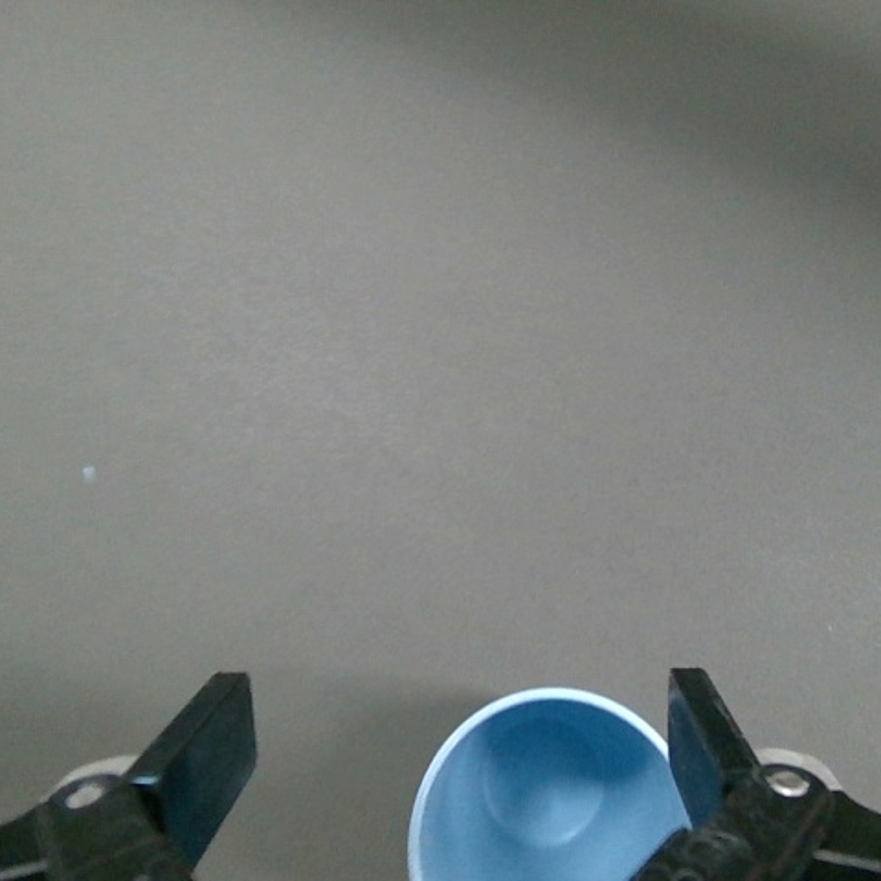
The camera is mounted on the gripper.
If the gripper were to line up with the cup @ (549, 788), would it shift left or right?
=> right
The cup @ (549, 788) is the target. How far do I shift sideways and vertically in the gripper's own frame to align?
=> right: 2.6 centimetres; down: 8.2 centimetres
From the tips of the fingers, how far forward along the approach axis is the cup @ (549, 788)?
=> 10.9 centimetres
